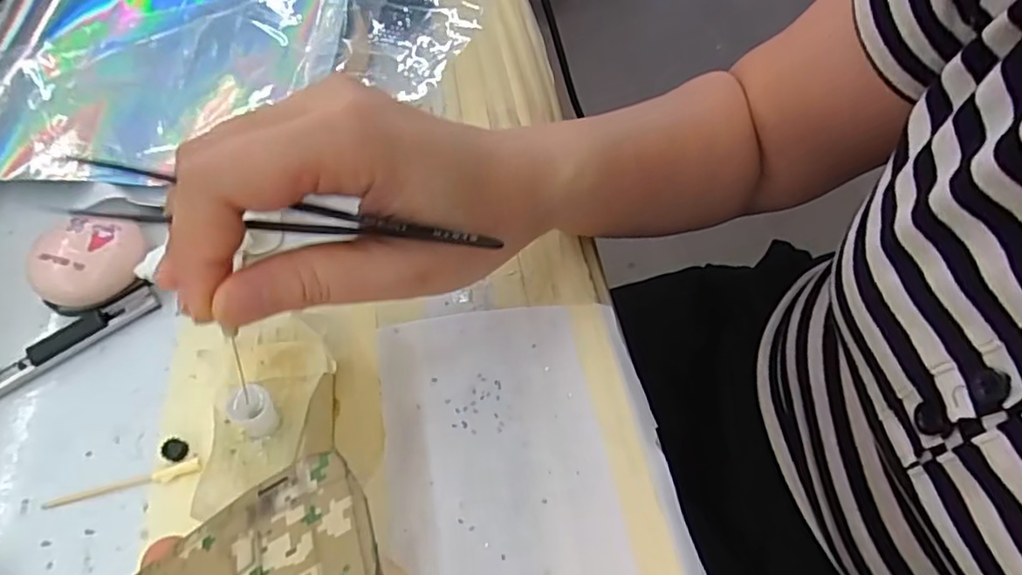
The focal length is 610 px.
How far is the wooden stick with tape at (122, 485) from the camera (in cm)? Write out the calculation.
Edge pixels: (45, 509), (201, 464)
Real span ≈ 6.4 cm
Apparent span = √((201 - 45)² + (509 - 464)²) = 162 px
Depth = focal length · real span / apparent span = 610 · 6.4 / 162 = 24.1 cm
